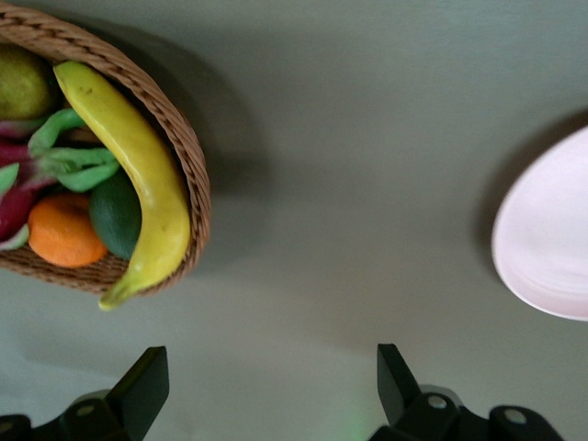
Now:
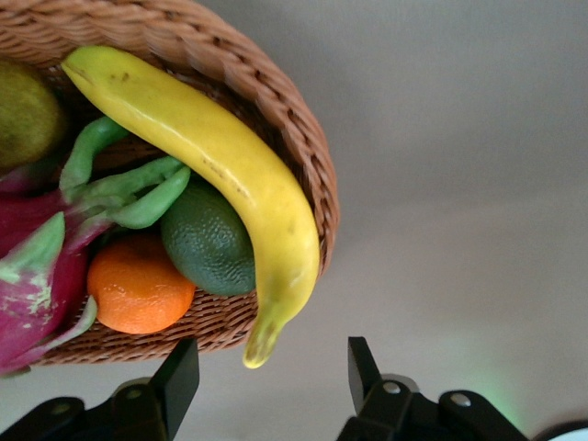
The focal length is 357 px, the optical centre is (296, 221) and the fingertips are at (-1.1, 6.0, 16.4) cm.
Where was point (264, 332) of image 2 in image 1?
[120, 288]
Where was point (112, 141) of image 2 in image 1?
[77, 125]
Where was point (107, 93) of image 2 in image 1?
[74, 98]
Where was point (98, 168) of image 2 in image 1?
[69, 137]
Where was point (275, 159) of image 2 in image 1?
[172, 176]
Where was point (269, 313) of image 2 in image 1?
[128, 278]
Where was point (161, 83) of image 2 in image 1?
[112, 102]
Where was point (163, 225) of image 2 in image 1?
[92, 195]
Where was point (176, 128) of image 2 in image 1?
[112, 135]
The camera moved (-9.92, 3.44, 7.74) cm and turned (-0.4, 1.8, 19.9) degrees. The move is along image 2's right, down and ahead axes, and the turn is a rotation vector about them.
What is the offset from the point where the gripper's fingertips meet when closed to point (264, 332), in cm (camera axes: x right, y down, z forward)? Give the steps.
Match in image 1: (120, 288)
Lens distortion: small
Corrected for the turn = (120, 288) rotated by (0.4, -1.8, -19.9) degrees = (140, 345)
Shift in x = 140 - 264 = -124 px
Pixels from centre = 140 - 296 = -156 px
Depth = (focal length * move right - pixels from centre * move ahead) / shift = (357 * (-9.92) - (-156) * 7.74) / (-124) = (-3541.44 - (-1207.44)) / (-124) = -2334 / (-124) = 18.8 cm
Right of the camera = (x - centre x) * depth / focal length = (264 - 296) * 18.8 / 357 = -1.7 cm
Down from the camera = (y - centre y) * depth / focal length = (332 - 221) * 18.8 / 357 = 5.8 cm
Offset = (right, down, depth) - fingertips = (-1.7, 5.8, 18.8) - (-1.1, 6.0, 16.4) = (-0.6, -0.2, 2.4) cm
Between the fingers? no
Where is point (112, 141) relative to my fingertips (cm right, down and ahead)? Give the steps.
Match in image 1: (77, 125)
Lens distortion: small
Corrected for the turn = (77, 125) rotated by (0.4, -1.8, -19.9) degrees = (40, 204)
Shift in x = 40 - 112 = -72 px
Pixels from centre = 40 - 296 = -256 px
Depth = (focal length * move right - pixels from centre * move ahead) / shift = (357 * (-9.92) - (-256) * 7.74) / (-72) = (-3541.44 - (-1981.44)) / (-72) = -1560 / (-72) = 21.7 cm
Right of the camera = (x - centre x) * depth / focal length = (112 - 296) * 21.7 / 357 = -11.2 cm
Down from the camera = (y - centre y) * depth / focal length = (141 - 221) * 21.7 / 357 = -4.9 cm
Offset = (right, down, depth) - fingertips = (-11.2, -4.9, 21.7) - (-1.1, 6.0, 16.4) = (-10.1, -10.9, 5.3) cm
Between the fingers? no
